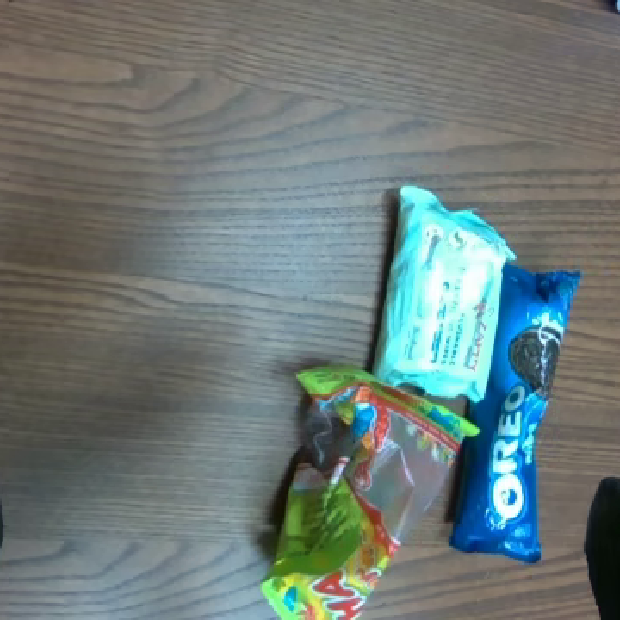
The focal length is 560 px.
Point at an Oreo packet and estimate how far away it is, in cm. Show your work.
Location: (496, 510)
Opposite edges: (495, 552), (534, 274)
Size in the image = √((534 - 495)² + (552 - 274)²) = 281 px
Real size ≈ 18.0 cm
Depth = focal length × real size / size in the image = 560 × 18.0 / 281 = 35.9 cm
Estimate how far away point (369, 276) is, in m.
0.361
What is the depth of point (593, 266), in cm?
39.3
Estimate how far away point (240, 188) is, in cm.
34.1
